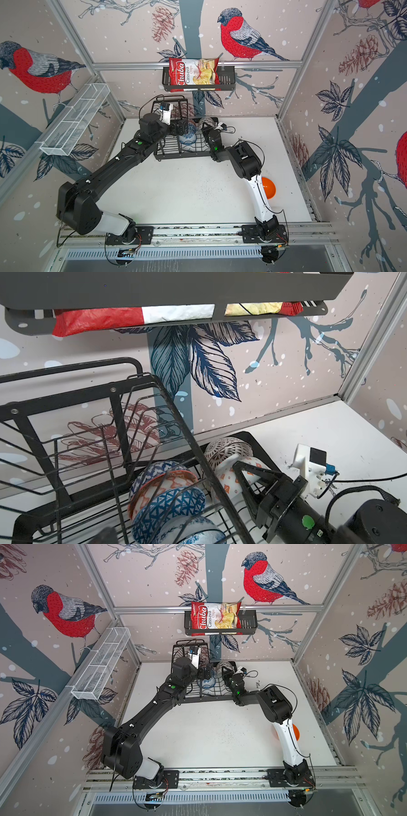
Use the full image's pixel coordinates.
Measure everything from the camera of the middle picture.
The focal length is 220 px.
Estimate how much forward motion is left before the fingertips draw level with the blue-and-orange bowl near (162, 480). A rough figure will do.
approximately 18 cm
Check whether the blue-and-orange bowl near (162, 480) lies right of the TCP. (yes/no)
no
